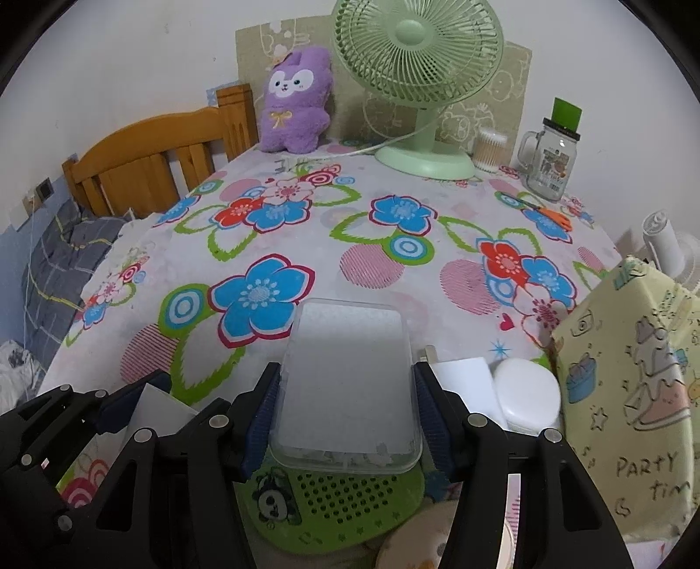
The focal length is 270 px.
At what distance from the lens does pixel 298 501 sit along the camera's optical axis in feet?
0.337

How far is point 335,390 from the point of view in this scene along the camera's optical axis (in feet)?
0.334

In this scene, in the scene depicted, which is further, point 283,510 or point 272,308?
point 272,308

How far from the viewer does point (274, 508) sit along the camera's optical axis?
0.326 ft

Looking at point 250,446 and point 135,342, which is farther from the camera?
point 135,342

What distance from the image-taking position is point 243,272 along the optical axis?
21.9 centimetres

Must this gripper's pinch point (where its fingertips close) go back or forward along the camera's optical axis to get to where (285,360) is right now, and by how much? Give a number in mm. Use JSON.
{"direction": "back", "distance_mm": 18}

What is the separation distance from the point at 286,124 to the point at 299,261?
0.317m

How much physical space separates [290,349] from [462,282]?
0.522ft

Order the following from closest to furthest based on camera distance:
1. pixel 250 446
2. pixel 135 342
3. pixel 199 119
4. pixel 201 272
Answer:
1. pixel 250 446
2. pixel 135 342
3. pixel 201 272
4. pixel 199 119

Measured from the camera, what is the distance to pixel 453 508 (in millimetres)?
96

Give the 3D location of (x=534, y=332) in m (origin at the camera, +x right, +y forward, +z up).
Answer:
(0.149, 0.177, -0.026)

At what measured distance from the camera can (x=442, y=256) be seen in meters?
0.233

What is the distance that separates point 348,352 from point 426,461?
69 millimetres

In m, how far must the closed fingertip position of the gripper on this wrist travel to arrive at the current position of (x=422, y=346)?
0.064

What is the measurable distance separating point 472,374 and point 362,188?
0.870ft

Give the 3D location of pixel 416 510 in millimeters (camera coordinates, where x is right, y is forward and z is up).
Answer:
(34, 101, -105)

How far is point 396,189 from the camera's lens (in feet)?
1.056

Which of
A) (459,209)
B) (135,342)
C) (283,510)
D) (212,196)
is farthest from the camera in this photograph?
(212,196)

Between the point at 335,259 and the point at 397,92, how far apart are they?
9.57 inches

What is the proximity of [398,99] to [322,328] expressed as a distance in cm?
32.5

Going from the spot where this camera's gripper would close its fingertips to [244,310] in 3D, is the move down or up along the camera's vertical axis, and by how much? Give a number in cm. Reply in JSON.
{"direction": "up", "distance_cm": 2.9}

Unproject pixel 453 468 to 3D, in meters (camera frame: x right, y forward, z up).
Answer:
(0.030, 0.062, -0.048)

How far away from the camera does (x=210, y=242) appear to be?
249mm

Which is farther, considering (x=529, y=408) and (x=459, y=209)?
(x=459, y=209)

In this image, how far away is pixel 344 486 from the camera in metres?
0.109

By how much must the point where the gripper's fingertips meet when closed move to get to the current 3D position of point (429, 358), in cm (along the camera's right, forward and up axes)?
(4.6, 1.9, 0.3)
